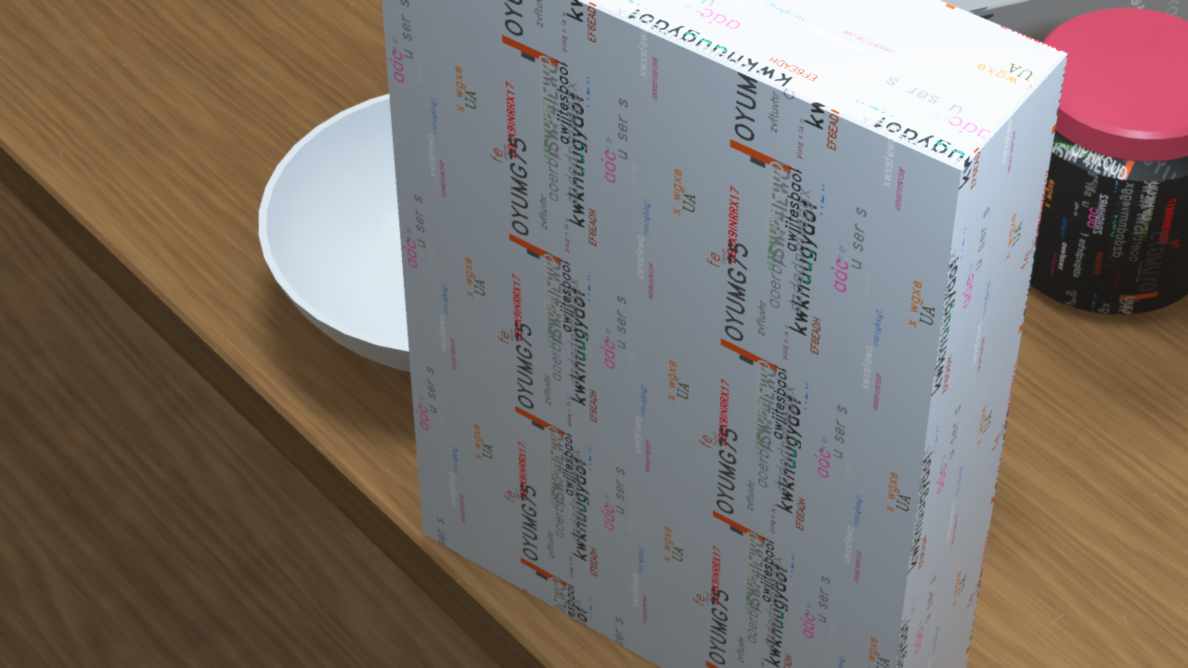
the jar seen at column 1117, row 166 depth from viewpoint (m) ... 0.977
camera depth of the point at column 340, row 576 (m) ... 2.095
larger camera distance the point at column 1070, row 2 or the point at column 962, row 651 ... point at column 1070, row 2
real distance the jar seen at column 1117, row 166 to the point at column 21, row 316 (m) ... 1.503
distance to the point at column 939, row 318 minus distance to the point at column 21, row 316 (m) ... -1.589
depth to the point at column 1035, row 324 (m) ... 1.032
